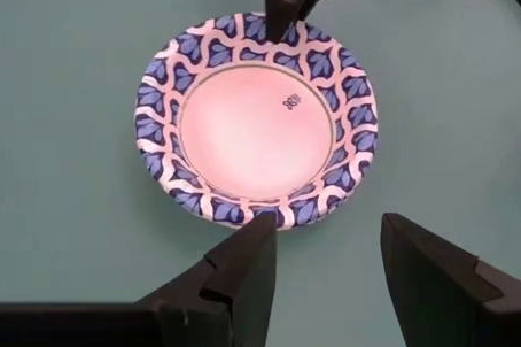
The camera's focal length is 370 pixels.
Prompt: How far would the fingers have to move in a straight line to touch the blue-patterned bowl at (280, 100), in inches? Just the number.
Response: 9.3

